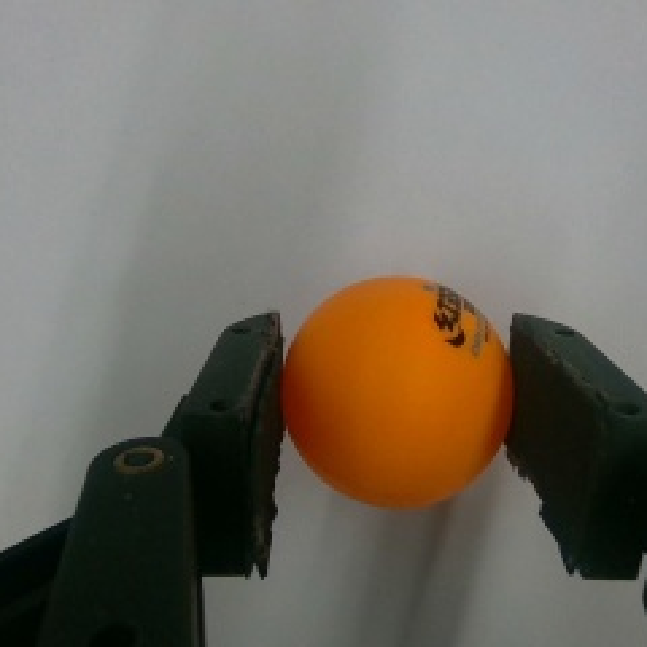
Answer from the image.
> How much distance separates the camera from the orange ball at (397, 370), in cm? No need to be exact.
8
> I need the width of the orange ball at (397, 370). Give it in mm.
34
